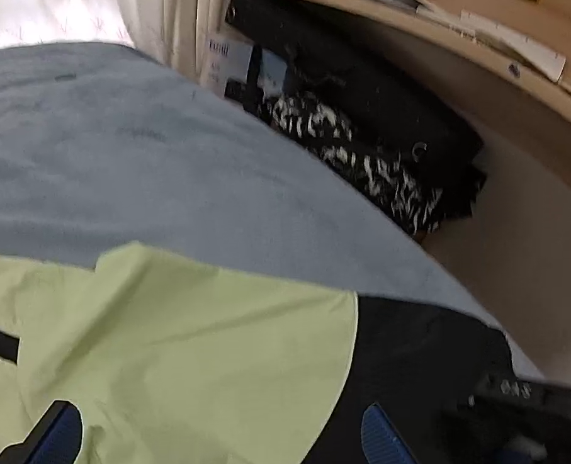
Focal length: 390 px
What's the distance from my viewpoint to pixel (x=92, y=409)? Report lengths in cm.
16.9
How much farther than pixel (x=157, y=272) is the grey-blue fleece bed cover at (x=94, y=128) from the camera? Report lengths in cm.
19.2
Quick one: depth of pixel (x=286, y=240)? Report lengths in cm.
36.9
camera to pixel (x=540, y=295) distance pls
Report lengths in cm.
77.1
So is pixel (x=12, y=240) further from the camera than 14 centimetres, would you say?
yes
What's the depth to pixel (x=255, y=419)? Report lengths in cm.
21.5
Please tell me the depth of pixel (x=248, y=245) as seen from the camera. Report lengths in cm.
34.8
I want to know how far pixel (x=540, y=295) is from the grey-blue fleece bed cover at (x=94, y=128). Report lengths in cm.
96.6
